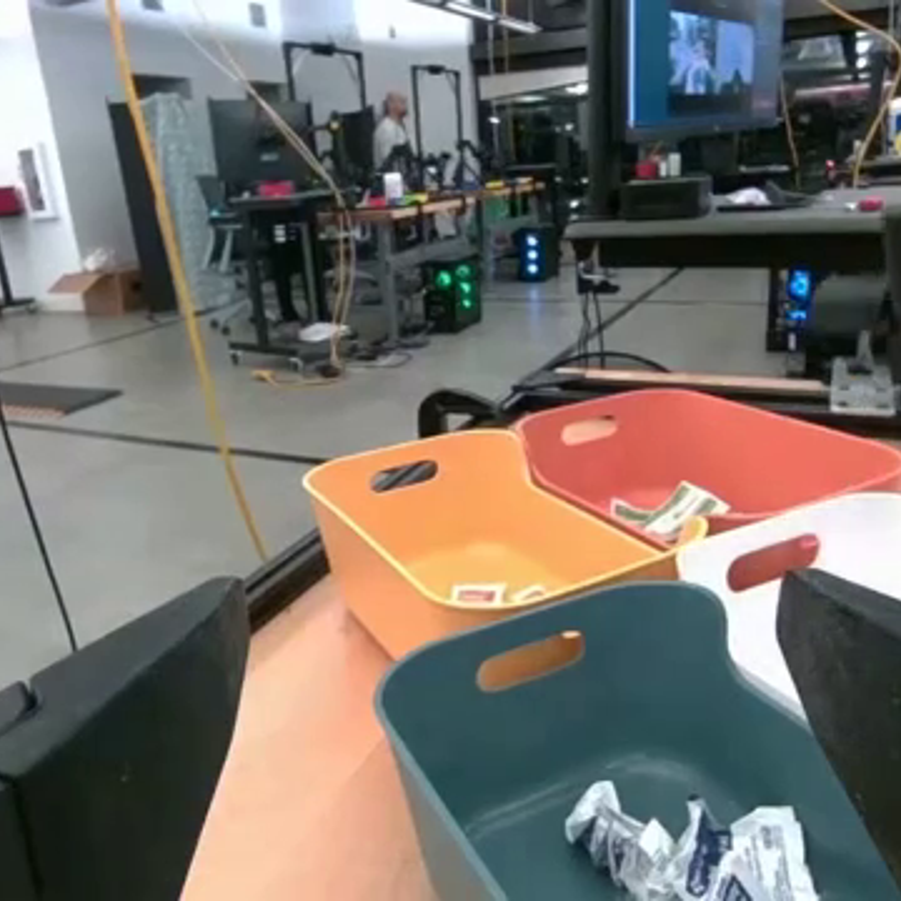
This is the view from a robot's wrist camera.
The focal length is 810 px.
Does the orange bin near (466, 526) lie farther from the camera than the teal bin near (634, 712), or closer to it?
farther
Is the tool center point of the end effector to the left of the teal bin near (634, 712)?
yes
Horizontal position check: is the orange bin near (466, 526) right or left of the teal bin near (634, 712) in the image?
left
